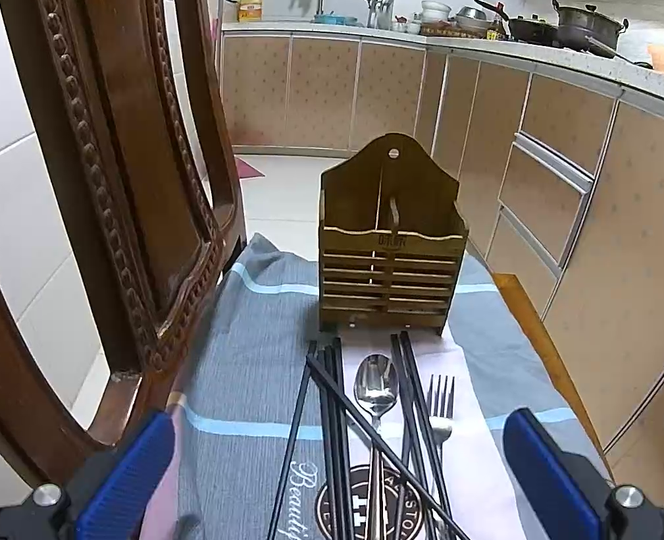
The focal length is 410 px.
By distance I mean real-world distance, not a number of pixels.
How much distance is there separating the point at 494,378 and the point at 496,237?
3.211ft

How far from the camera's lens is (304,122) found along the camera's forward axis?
2222mm

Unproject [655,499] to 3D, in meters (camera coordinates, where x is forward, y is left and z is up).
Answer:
(0.463, -0.588, -0.403)

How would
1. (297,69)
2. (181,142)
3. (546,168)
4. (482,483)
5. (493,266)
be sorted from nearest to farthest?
1. (482,483)
2. (181,142)
3. (546,168)
4. (493,266)
5. (297,69)

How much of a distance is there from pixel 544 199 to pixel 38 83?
106.3 cm

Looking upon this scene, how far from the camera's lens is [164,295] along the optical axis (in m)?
0.291

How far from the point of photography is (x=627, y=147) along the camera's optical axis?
24.74 inches

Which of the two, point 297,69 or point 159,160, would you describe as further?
point 297,69

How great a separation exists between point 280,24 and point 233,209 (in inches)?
74.99

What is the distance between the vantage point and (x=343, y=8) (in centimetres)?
220.3

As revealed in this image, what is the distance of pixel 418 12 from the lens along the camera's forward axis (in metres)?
2.000

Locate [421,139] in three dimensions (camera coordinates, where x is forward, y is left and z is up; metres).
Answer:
(2.132, -0.492, 0.730)

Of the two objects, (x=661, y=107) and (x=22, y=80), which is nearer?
(x=22, y=80)

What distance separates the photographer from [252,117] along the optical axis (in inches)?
86.53

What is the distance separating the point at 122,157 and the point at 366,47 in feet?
6.911

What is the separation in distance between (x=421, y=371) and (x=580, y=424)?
0.171 metres

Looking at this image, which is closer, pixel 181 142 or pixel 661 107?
pixel 181 142

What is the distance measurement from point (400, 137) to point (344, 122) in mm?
1982

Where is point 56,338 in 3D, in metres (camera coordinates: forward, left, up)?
(0.716, 0.595, -0.136)

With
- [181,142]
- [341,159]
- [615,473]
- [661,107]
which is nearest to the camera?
[181,142]

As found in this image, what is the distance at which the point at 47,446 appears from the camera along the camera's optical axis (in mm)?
139

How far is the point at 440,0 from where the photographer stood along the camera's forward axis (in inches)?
76.85

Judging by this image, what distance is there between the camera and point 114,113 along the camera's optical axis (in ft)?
0.737
